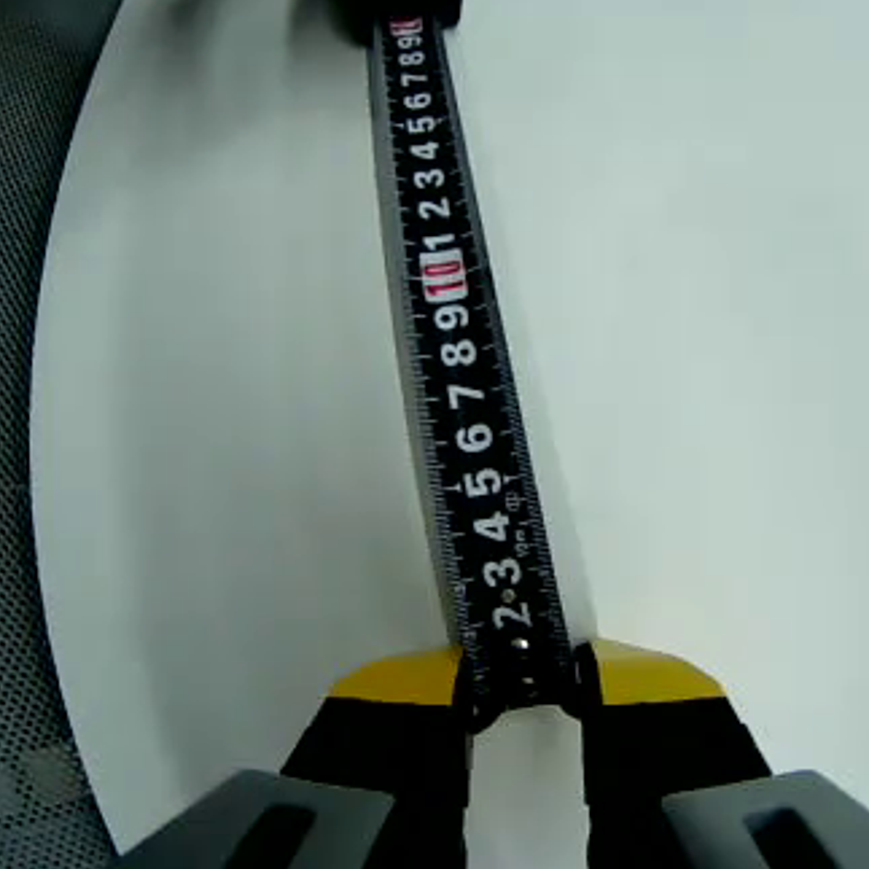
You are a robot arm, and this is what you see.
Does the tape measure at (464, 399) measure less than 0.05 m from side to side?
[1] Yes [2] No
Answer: 1
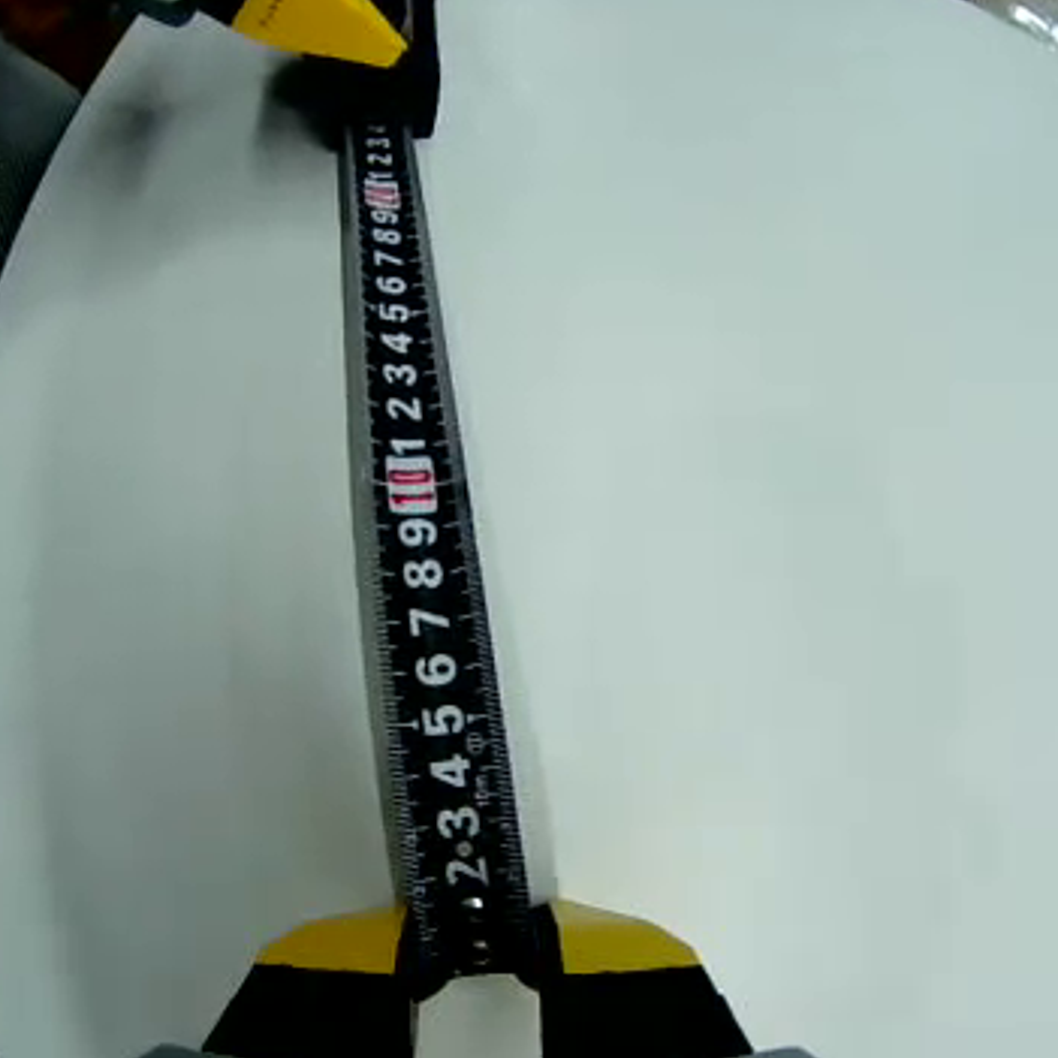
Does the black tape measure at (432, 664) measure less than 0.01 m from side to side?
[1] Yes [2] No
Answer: 2
